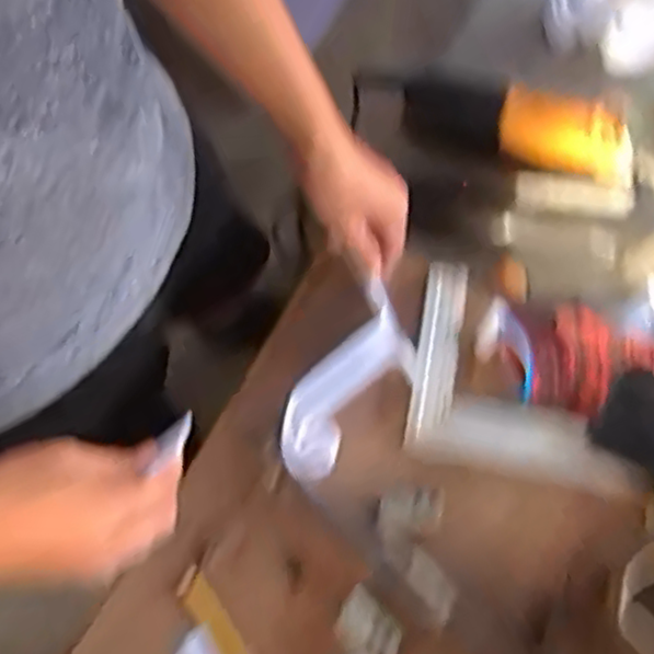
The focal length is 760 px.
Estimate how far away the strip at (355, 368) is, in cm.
62.5
